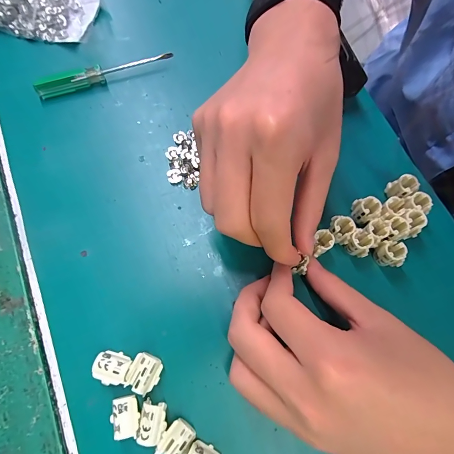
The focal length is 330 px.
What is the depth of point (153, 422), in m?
0.19
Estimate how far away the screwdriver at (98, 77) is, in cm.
28.3
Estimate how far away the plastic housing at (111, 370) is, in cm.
20.9
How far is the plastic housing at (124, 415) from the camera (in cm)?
20.0
